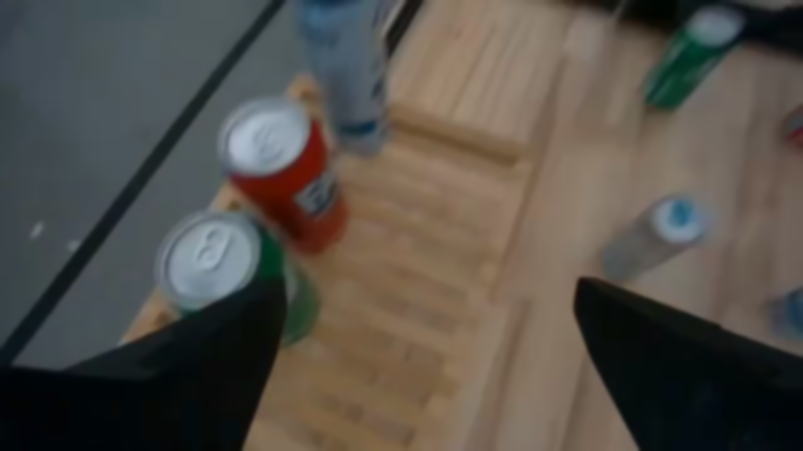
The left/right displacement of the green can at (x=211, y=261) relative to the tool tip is 11 cm left.
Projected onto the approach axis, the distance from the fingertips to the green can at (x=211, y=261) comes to 9 cm.
